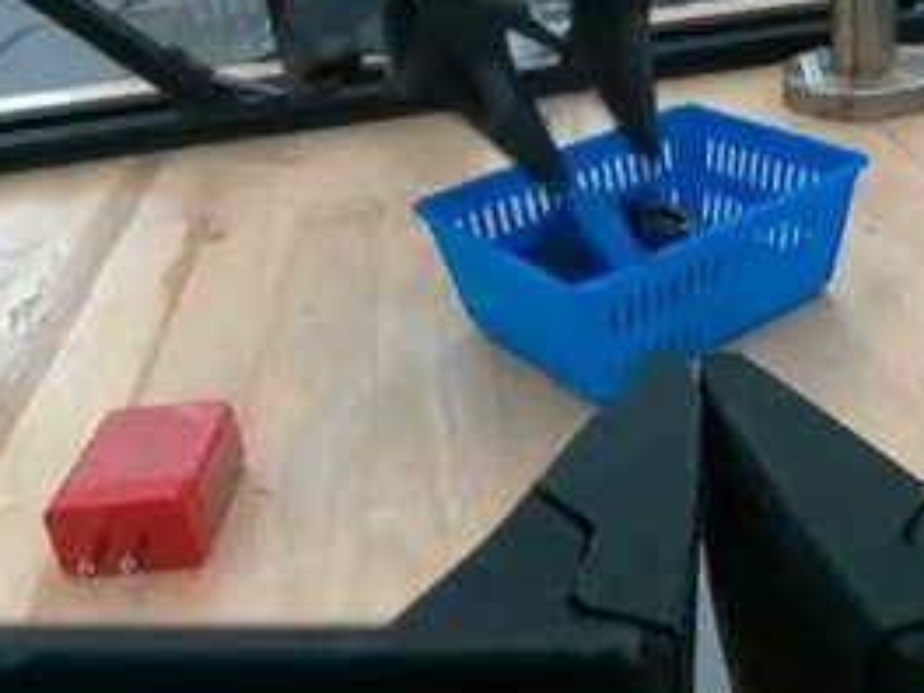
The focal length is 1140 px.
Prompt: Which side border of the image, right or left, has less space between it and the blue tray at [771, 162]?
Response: right

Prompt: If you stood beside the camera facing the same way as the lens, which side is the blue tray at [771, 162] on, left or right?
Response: right

